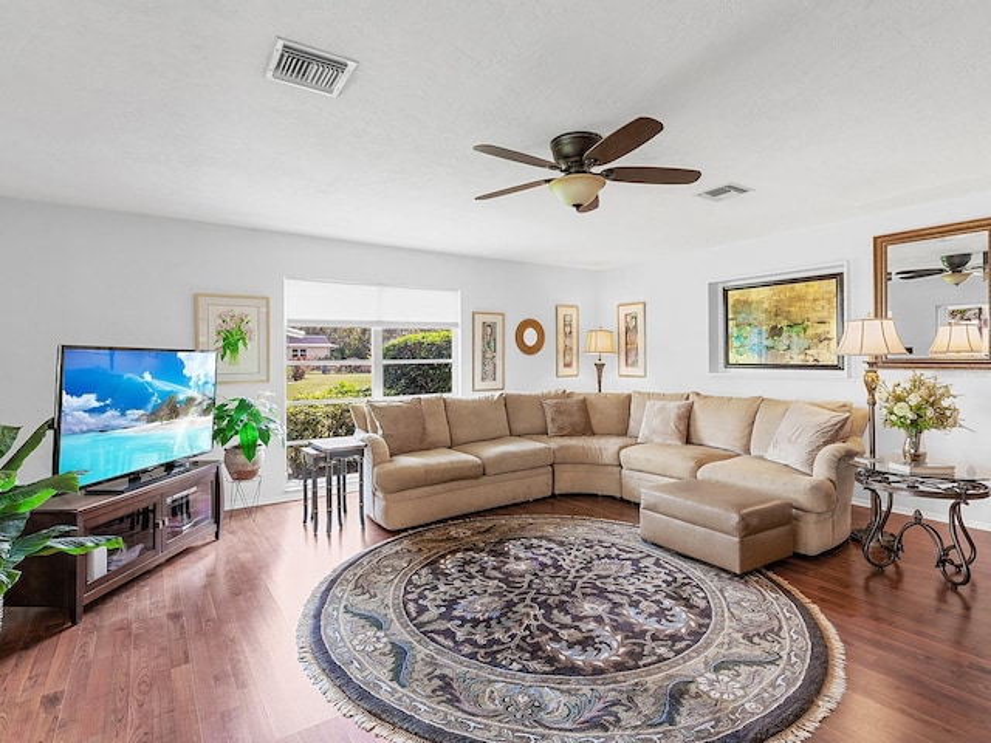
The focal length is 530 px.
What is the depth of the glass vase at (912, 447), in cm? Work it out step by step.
Endpoints: (914, 431), (914, 463)
Real size ≈ 20.2 cm
Size in pixels = 463 - 431 = 32 px
Distance from the camera = focal length · real size / size in pixels = 530 · 20.2 / 32 = 334.6 cm
